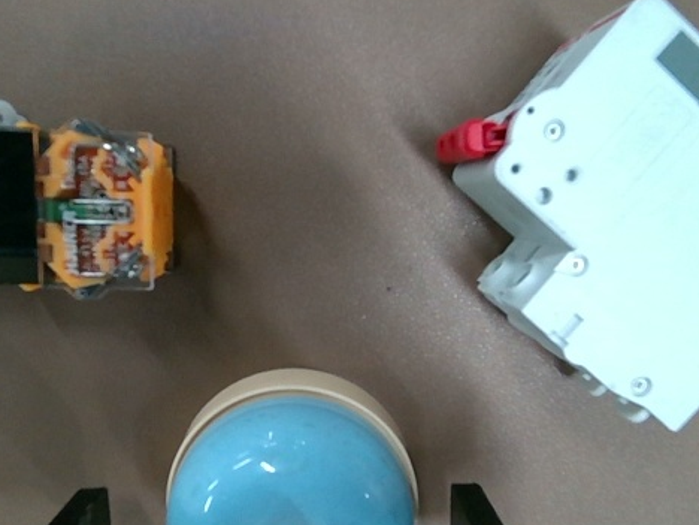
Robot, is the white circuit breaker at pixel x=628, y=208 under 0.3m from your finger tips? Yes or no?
Yes.
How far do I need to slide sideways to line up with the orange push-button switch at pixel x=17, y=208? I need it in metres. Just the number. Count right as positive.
-0.050
